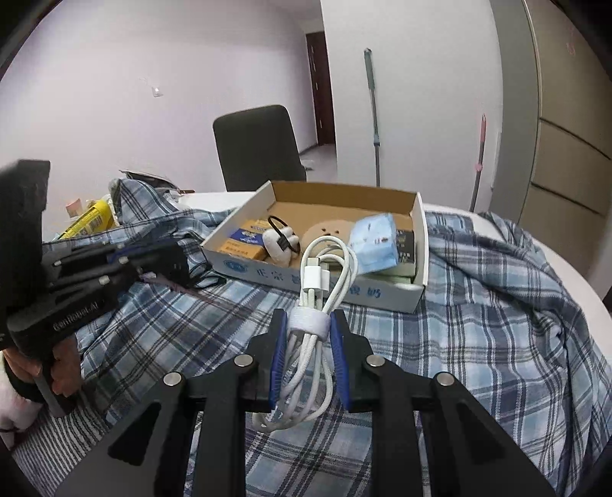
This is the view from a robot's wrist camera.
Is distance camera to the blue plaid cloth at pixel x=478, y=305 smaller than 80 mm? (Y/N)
N
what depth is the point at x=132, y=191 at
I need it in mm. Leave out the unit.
295
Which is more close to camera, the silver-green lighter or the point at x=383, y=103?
Not in the image
